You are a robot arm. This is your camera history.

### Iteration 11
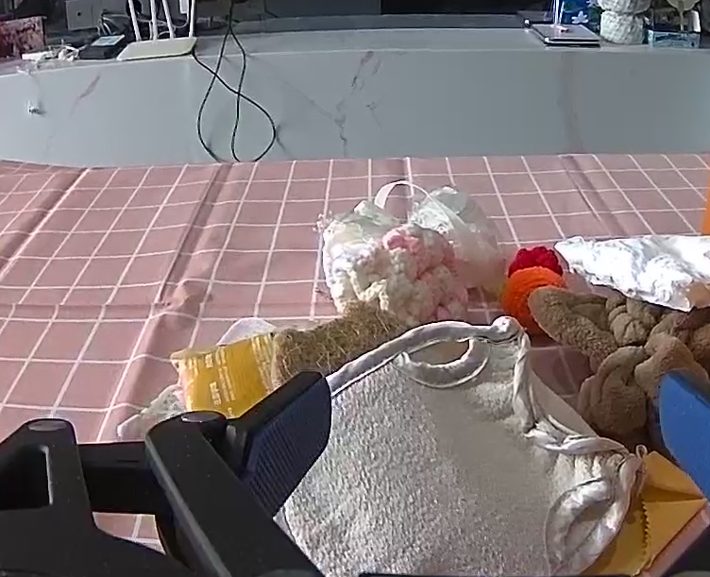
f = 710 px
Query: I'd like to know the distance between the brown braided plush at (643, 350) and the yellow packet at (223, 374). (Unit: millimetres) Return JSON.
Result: {"result_mm": 213}
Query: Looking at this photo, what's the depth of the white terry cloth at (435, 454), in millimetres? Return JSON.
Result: {"result_mm": 279}
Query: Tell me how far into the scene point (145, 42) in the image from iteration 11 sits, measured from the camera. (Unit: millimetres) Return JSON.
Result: {"result_mm": 1695}
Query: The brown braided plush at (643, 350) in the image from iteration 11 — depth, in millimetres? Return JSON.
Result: {"result_mm": 324}

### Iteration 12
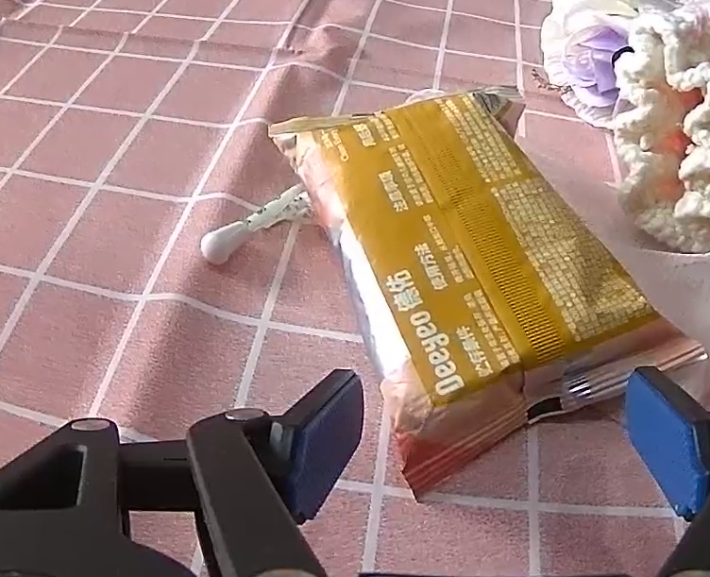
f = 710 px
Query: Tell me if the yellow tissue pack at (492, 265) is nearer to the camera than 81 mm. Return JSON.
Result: {"result": false}
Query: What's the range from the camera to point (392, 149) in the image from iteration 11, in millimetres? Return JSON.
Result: {"result_mm": 1692}
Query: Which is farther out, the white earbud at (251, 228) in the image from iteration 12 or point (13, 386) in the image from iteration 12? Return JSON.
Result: {"result": "white earbud at (251, 228) in the image from iteration 12"}

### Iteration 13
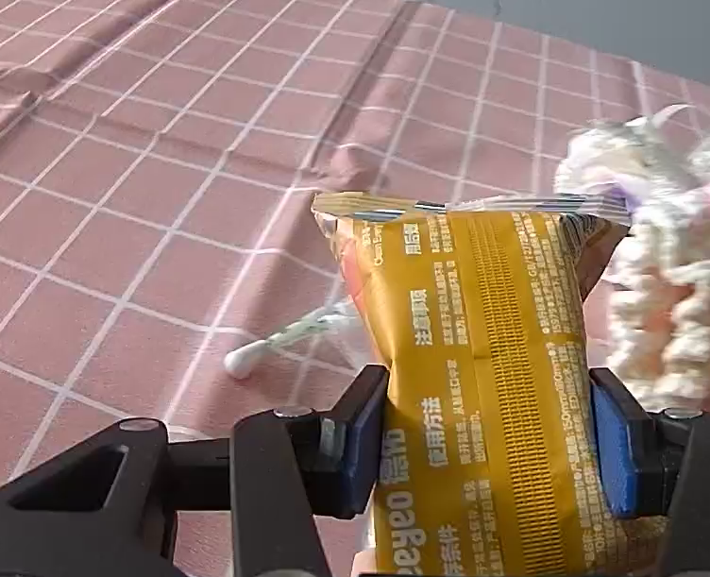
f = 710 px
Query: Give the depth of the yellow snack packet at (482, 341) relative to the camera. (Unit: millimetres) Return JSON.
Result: {"result_mm": 136}
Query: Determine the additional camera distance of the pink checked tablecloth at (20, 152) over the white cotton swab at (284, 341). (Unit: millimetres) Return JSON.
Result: {"result_mm": 63}

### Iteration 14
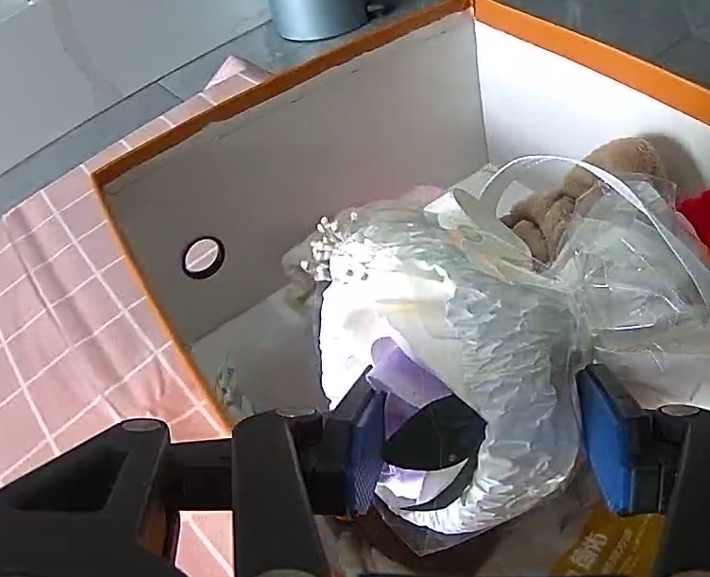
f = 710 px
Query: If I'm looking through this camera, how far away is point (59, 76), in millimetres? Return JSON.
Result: {"result_mm": 1363}
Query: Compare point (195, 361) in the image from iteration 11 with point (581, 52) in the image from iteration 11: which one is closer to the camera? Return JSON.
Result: {"result": "point (195, 361) in the image from iteration 11"}
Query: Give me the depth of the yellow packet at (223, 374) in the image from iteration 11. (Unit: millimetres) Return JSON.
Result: {"result_mm": 361}
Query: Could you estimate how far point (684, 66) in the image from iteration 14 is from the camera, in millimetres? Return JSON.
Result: {"result_mm": 1163}
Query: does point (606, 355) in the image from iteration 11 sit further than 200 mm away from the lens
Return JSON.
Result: {"result": true}
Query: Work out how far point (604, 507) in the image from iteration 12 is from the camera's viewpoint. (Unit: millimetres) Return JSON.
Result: {"result_mm": 164}
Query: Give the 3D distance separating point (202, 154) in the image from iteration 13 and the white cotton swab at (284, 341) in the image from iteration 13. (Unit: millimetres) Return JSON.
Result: {"result_mm": 127}
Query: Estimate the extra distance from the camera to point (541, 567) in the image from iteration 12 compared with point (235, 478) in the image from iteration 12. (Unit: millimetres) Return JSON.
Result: {"result_mm": 68}
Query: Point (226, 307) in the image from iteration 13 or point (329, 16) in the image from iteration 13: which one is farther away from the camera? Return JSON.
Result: {"result": "point (329, 16) in the image from iteration 13"}
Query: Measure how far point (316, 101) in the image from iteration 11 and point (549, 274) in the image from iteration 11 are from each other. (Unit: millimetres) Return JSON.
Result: {"result_mm": 1313}
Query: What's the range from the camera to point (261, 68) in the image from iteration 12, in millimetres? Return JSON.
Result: {"result_mm": 301}
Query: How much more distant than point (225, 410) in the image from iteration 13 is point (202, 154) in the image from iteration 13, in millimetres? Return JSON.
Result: {"result_mm": 105}
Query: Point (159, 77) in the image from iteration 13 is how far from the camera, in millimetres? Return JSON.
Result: {"result_mm": 384}
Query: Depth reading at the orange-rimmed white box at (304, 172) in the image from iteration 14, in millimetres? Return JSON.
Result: {"result_mm": 338}
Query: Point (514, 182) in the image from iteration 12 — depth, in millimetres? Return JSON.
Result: {"result_mm": 195}
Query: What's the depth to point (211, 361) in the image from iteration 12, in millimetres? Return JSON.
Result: {"result_mm": 191}
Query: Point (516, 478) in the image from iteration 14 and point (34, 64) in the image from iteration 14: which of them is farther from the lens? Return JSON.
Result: {"result": "point (34, 64) in the image from iteration 14"}
